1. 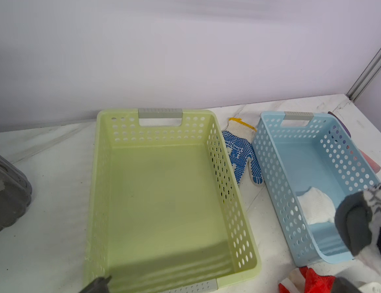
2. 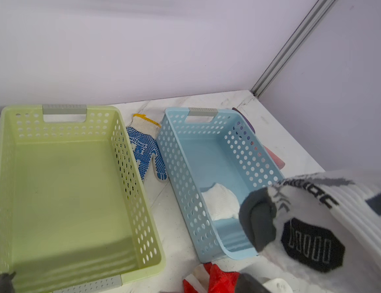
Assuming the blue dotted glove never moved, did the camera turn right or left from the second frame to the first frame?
left
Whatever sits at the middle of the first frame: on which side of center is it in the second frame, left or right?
left
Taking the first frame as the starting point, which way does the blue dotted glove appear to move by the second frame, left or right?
left
